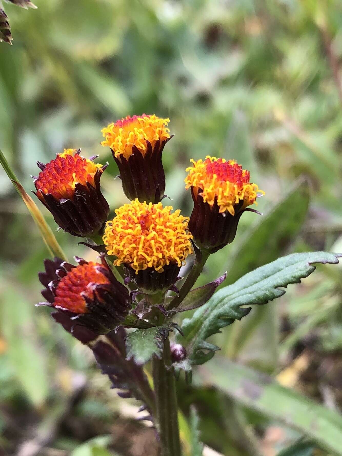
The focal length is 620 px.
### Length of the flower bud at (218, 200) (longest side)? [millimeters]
13

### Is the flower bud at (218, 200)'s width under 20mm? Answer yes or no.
Yes.

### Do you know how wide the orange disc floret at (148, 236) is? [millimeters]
11

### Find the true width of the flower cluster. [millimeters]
31

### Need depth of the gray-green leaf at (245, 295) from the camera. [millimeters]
85

